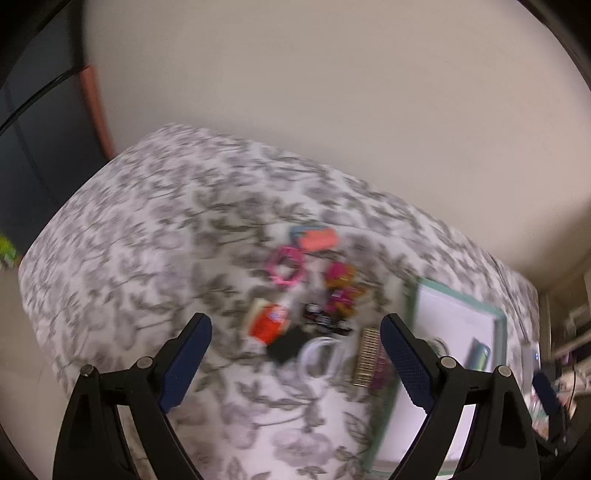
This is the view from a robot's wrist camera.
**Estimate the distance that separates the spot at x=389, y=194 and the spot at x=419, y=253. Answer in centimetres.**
15.1 centimetres.

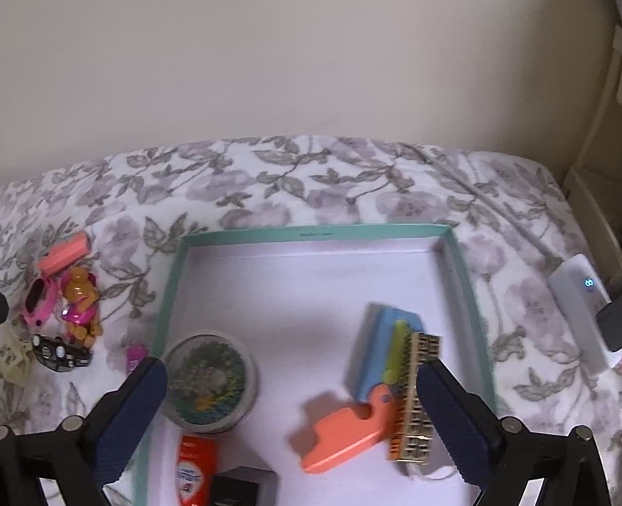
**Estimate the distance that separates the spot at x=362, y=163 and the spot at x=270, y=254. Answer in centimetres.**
16.3 centimetres.

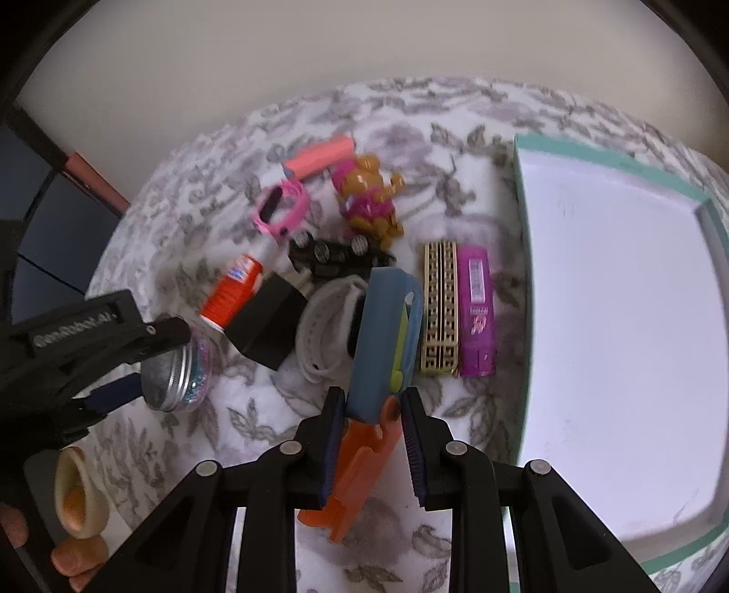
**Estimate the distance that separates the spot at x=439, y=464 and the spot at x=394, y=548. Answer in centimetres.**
10.4 centimetres.

